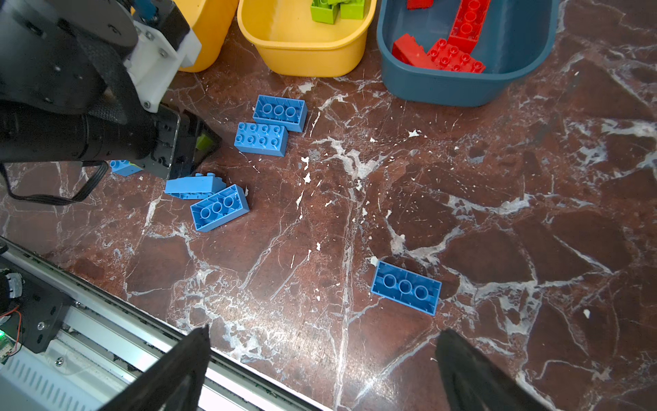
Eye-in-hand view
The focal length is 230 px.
Q: Suppose a hand presses on the camera-view right side of the studs-up brick at (258, 139) and shoves it sideways; will the studs-up brick at (258, 139) go toward the gripper or away from the gripper?
A: Away from the gripper
Q: Would nudging the camera leftward bring the teal container at (516, 40) closer to the middle of the view?
A: No
Q: If the image were rotated by 180 degrees, would the blue lego at (398, 284) lie to the left or right of the studs-up brick at (258, 139)?
A: Left
